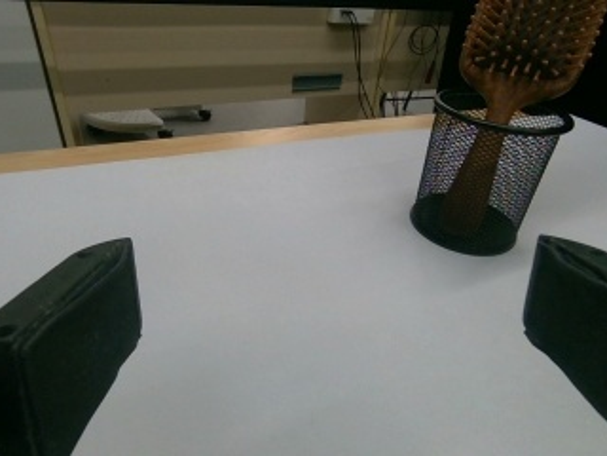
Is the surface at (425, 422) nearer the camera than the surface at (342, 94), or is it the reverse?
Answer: The surface at (425, 422)
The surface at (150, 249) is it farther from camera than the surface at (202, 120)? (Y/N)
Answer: N
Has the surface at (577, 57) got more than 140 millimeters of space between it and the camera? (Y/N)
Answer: Y
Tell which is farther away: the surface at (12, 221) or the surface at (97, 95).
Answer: The surface at (97, 95)
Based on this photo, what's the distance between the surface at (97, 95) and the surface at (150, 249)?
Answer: 1205 millimeters
